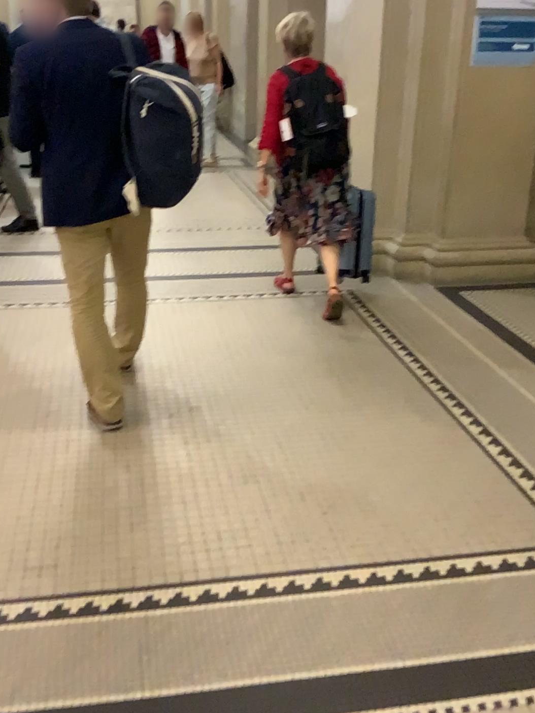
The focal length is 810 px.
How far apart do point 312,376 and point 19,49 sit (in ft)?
6.04

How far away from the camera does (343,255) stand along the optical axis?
4464mm

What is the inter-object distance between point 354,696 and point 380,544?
0.62 metres

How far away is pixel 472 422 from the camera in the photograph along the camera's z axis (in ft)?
10.9

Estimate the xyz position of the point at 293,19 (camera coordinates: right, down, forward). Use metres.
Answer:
(0.14, -1.74, 4.10)

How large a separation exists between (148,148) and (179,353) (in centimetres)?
131

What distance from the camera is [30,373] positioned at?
3.67 m

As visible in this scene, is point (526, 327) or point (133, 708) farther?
point (526, 327)

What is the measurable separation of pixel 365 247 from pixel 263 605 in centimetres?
285

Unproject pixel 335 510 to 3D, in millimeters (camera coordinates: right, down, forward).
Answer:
(222, 501, 2697)

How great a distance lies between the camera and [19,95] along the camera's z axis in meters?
2.78

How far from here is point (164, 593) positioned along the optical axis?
2.30 meters

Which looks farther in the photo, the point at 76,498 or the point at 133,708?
the point at 76,498

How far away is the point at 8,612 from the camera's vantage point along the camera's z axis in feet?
7.22

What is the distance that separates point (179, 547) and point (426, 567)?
74cm

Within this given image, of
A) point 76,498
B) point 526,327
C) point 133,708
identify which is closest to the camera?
point 133,708

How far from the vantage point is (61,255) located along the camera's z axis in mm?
3031

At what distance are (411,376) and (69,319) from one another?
1.69 m

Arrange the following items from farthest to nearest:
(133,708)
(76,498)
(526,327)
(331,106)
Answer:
1. (526,327)
2. (331,106)
3. (76,498)
4. (133,708)

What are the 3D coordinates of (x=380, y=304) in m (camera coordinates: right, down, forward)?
(0.66, -0.30, 4.71)

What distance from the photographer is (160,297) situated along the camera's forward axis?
4717 mm

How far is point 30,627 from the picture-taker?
2.16m
